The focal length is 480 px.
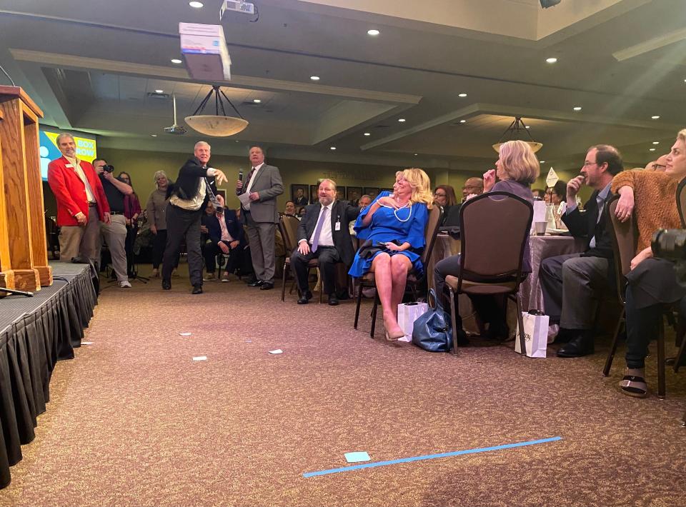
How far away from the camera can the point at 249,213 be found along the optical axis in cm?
559

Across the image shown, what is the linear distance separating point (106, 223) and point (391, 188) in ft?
34.4

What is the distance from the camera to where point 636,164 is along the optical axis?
16.1 m

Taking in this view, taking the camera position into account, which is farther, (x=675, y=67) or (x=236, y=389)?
(x=675, y=67)

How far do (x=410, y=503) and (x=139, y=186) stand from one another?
458 inches

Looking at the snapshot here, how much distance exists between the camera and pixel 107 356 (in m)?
2.64

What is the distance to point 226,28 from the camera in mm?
5160

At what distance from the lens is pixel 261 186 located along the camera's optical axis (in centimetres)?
548

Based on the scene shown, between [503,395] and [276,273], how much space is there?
5087 mm

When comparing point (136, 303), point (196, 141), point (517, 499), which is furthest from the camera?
point (196, 141)

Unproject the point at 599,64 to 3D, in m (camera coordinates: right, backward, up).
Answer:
(3.37, -6.34, 2.49)

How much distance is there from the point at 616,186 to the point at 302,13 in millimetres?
3719

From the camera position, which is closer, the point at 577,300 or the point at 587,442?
the point at 587,442

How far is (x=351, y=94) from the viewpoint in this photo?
7734 millimetres

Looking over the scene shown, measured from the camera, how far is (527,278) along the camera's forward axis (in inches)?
117

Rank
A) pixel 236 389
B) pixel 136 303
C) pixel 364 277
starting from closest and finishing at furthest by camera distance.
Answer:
pixel 236 389 → pixel 364 277 → pixel 136 303

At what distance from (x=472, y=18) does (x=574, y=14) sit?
3.25ft

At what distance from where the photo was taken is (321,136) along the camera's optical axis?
11258 mm

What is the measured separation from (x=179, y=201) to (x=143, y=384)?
315cm

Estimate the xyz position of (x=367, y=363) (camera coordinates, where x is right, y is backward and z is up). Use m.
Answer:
(0.13, -2.49, -0.57)

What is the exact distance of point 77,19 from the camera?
4.92 metres

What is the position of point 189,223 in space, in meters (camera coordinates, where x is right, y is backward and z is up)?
(-1.62, -5.09, 0.32)

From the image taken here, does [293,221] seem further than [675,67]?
No
